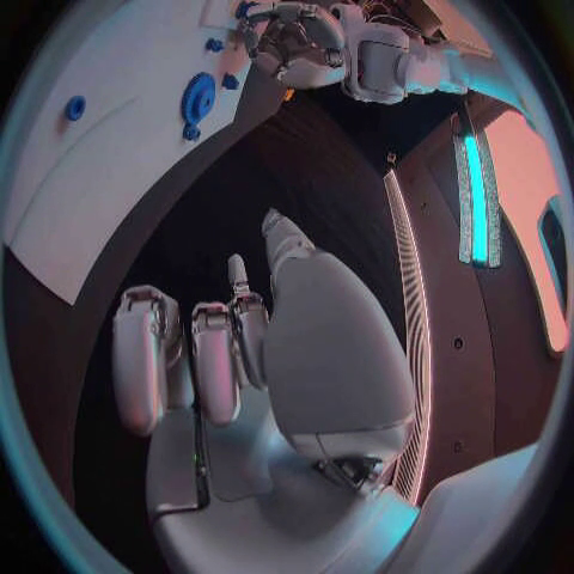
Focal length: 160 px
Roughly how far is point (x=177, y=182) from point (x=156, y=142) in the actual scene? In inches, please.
4.5 in

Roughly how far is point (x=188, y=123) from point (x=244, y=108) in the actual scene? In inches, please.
8.6 in

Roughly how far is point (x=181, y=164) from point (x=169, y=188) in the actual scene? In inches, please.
1.5 in

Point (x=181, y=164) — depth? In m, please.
0.216 m

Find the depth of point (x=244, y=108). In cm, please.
29.5 cm

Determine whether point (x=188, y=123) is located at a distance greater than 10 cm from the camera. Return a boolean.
true

